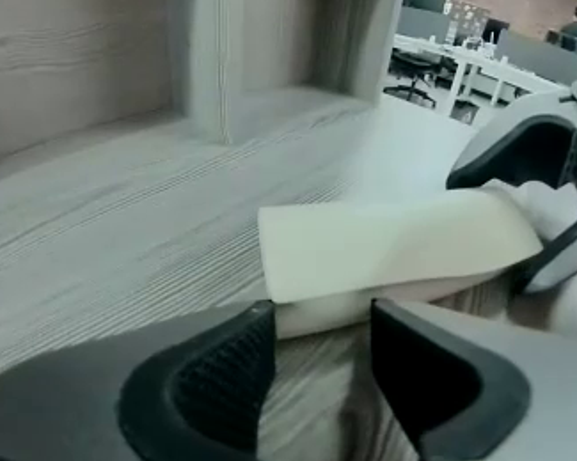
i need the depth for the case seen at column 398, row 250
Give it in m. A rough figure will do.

Around 0.12 metres

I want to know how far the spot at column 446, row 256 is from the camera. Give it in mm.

Around 116 millimetres

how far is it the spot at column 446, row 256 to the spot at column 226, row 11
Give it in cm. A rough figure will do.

Around 21 centimetres

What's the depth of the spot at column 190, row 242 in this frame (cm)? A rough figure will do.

Around 16 centimetres

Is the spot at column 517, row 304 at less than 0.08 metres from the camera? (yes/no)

No

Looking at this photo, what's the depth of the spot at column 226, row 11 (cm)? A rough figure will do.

Around 15 centimetres

